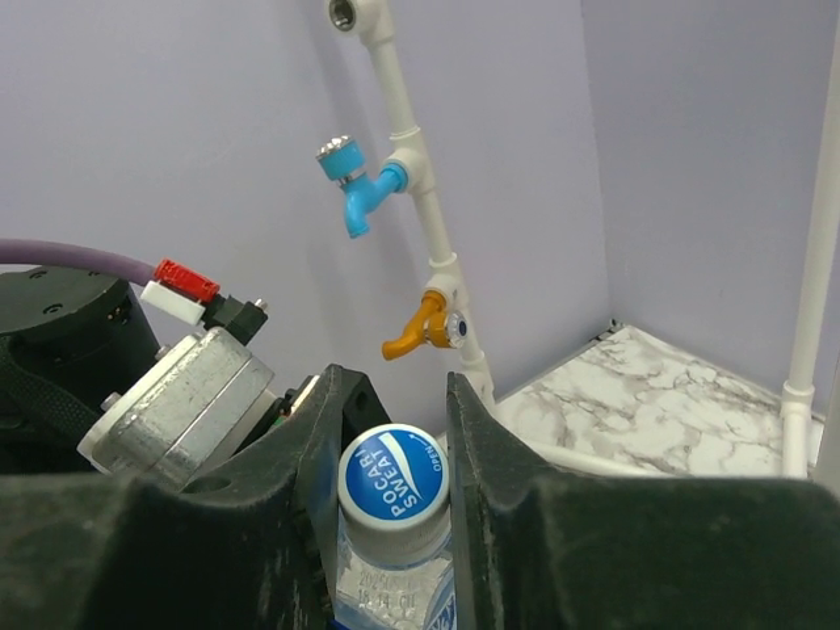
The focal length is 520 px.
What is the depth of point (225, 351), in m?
0.15
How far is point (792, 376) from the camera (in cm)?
66.4
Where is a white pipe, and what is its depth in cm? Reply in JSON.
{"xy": [797, 394], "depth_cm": 66.4}
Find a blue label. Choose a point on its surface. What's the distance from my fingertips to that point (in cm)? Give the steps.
Where the fingertips would meet: pixel (403, 386), depth ≈ 14.9 cm
Blue label: pixel (395, 469), depth ≈ 12.5 cm
Forward = object depth - fingertip depth = 12.5 - 14.9 = -2.4 cm
Right of the fingertips ≈ -0.1 cm
Down from the fingertips ≈ 1.7 cm
Distance = √(forward² + right² + down²) = √((-2.4)² + (-0.1)² + 1.7²) = 2.9 cm
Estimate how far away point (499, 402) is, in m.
0.86
